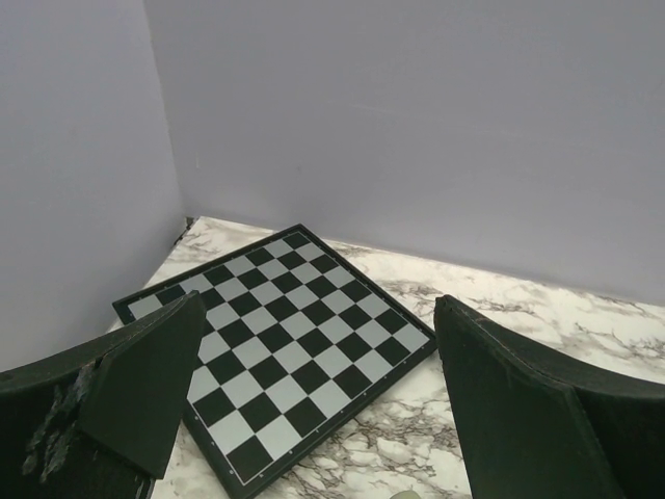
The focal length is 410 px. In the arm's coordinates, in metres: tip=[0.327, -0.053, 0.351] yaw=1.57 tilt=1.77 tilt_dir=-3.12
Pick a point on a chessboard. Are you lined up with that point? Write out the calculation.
Chessboard: pixel (306, 342)
Going straight down, the gripper lands: below the picture
Error right in the picture ≈ 0.002 m
Error up in the picture ≈ 0.232 m
Picture right, in the arm's axes = (cos(yaw), sin(yaw)) = (cos(1.57), sin(1.57)) = (0.001, 1.000)
Picture up, in the arm's axes = (-sin(yaw), cos(yaw)) = (-1.000, 0.001)
Move = error right × picture right + error up × picture up = 0.002 × (0.001, 1.000) + 0.232 × (-1.000, 0.001) = (-0.232, 0.002) m
Goal = tip + move = (0.327, -0.053) + (-0.232, 0.002) = (0.095, -0.051) m
Distance to move = √((-0.232)² + 0.002²) = 0.232 m
Lined up (within 0.02 m)? 0.232 ≥ 0.02, so no
